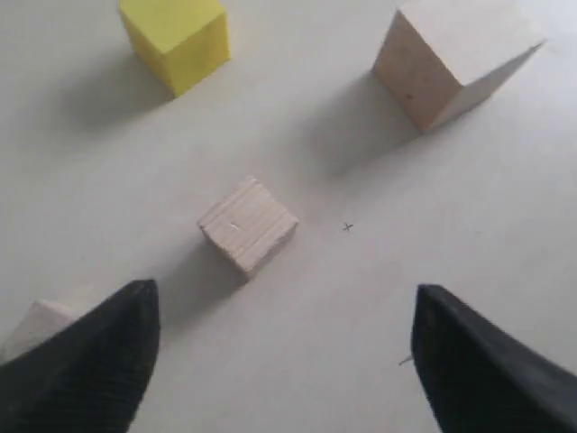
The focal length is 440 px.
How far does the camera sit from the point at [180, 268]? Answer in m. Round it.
approximately 0.34 metres
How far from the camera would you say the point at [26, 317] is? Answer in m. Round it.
approximately 0.28 metres
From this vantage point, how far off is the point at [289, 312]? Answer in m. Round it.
approximately 0.33 metres
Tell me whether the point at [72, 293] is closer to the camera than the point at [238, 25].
yep
